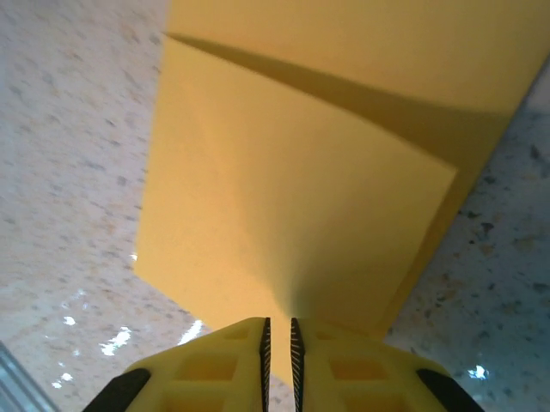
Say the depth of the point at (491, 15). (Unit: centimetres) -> 6.4 cm
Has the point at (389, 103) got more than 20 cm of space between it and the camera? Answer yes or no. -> no
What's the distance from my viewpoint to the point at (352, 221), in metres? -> 0.086 m
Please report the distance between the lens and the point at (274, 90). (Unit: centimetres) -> 8.8 cm
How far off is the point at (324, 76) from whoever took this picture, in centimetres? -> 8.2 cm
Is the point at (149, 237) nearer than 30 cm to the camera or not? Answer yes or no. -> yes
